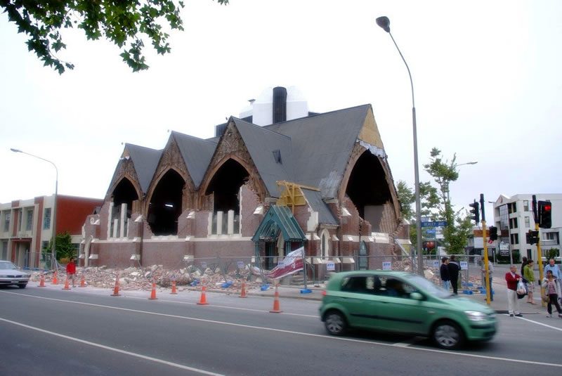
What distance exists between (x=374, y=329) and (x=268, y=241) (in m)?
19.5

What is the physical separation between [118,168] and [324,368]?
38.0 meters

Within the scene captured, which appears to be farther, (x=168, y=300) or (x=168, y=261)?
(x=168, y=261)

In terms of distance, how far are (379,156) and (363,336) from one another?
26871mm

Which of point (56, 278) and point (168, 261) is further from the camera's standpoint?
point (168, 261)

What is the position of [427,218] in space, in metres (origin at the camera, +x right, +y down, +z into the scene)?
(6.29, 1.33, 20.66)

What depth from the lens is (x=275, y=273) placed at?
2409 cm

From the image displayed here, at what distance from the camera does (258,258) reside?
25.8 metres

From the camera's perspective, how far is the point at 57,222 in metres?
50.2

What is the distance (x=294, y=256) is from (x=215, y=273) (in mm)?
6786

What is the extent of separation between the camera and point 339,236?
30359 millimetres

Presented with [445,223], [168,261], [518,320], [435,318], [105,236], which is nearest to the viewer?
[435,318]

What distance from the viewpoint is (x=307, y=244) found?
2762 cm

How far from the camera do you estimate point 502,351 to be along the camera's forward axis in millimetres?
8977

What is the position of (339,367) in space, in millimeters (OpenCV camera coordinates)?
(921, 2811, 7555)

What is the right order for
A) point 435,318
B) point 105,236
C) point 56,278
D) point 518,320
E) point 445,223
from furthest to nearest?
1. point 105,236
2. point 56,278
3. point 445,223
4. point 518,320
5. point 435,318

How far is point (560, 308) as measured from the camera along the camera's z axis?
1480cm

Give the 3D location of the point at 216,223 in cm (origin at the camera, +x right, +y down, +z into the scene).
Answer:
(-453, 250, 3359)

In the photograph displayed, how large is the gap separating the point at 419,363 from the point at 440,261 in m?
16.1

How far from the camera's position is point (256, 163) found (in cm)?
3144

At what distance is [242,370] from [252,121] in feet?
166

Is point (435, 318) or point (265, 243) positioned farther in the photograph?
point (265, 243)

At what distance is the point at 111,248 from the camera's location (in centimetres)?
4069
